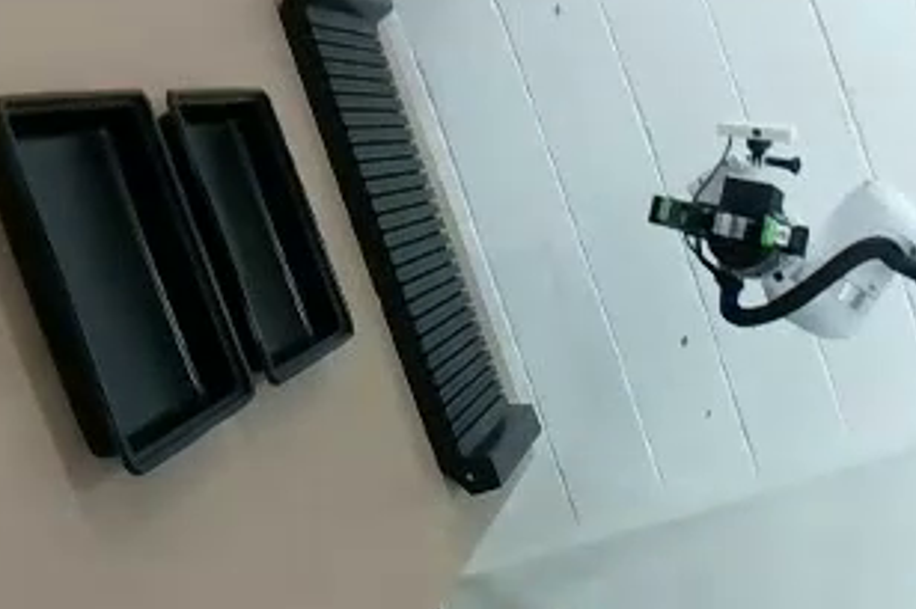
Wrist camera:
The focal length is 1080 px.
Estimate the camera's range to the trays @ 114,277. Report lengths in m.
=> That's 0.546 meters.
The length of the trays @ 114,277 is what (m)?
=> Roughly 0.188 meters.
